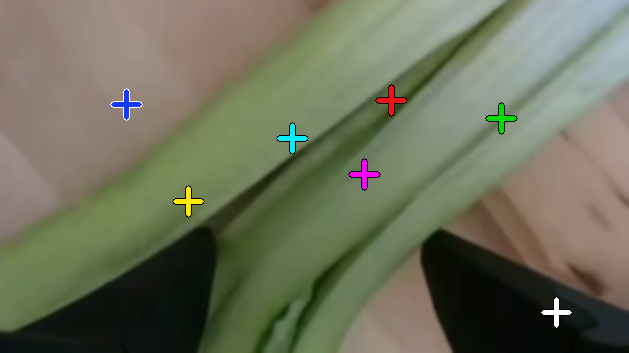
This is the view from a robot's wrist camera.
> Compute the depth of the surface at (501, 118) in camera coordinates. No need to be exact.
~10 centimetres.
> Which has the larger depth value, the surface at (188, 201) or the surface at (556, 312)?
The surface at (188, 201).
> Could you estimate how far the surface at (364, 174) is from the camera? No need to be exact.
~10 centimetres.
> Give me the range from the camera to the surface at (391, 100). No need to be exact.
~10 centimetres.
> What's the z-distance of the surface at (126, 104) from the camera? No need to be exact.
~11 centimetres.
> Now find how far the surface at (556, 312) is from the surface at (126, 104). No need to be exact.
~10 centimetres.
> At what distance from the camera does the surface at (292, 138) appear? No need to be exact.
~10 centimetres.
